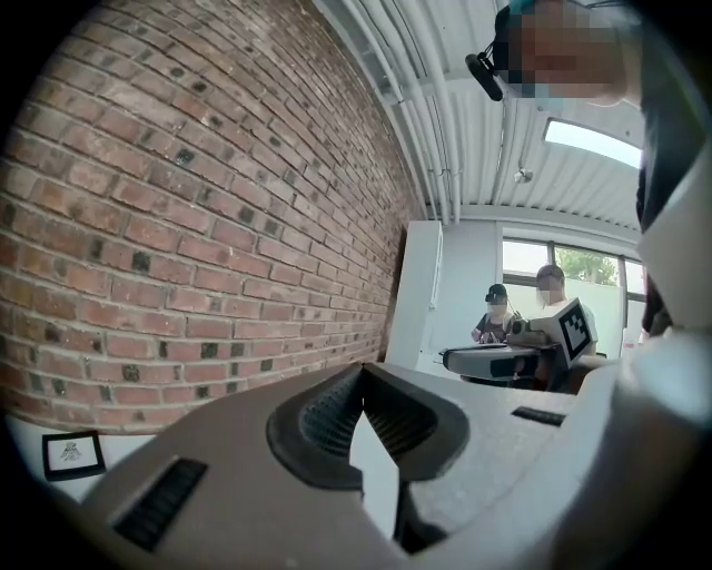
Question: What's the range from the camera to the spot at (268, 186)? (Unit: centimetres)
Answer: about 39.9 cm

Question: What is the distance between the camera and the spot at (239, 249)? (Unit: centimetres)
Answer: about 36.5 cm

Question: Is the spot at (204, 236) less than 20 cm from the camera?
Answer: no

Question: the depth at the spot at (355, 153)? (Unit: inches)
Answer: about 27.5 in

